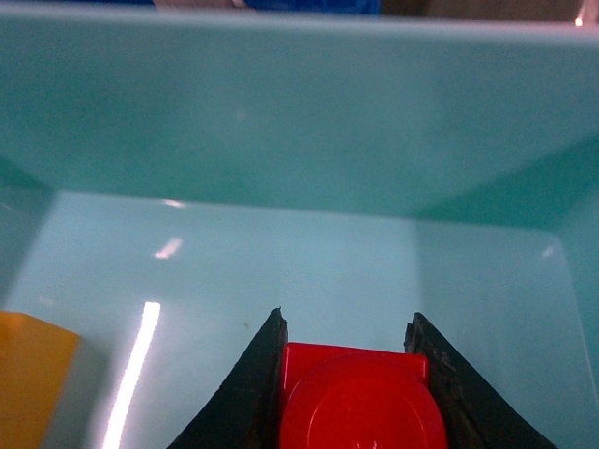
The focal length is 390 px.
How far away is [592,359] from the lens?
15.2cm

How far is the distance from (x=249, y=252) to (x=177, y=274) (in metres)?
0.035

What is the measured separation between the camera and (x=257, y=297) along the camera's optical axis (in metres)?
0.173

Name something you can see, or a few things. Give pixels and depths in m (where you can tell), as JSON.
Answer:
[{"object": "red block", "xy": [361, 410], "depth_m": 0.065}, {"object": "blue box", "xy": [303, 110]}]

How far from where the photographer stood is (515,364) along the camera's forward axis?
0.509 feet

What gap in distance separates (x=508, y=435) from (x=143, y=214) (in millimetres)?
179

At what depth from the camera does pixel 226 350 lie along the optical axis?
0.533ft

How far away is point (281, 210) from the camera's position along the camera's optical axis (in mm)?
194

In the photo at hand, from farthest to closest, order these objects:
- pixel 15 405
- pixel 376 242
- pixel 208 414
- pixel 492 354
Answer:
pixel 376 242 → pixel 492 354 → pixel 15 405 → pixel 208 414

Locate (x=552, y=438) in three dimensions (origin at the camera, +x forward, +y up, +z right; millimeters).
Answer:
(145, -83, 98)

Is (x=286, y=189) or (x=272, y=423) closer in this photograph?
(x=272, y=423)

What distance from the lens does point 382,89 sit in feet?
0.415

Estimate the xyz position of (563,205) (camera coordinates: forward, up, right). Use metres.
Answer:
(0.165, 0.008, 0.115)

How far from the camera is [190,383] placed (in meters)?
0.157

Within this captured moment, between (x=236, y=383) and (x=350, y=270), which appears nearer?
(x=236, y=383)

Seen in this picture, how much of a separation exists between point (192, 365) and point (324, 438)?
0.111 m

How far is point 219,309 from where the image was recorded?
0.171 m

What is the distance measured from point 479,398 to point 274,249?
124mm
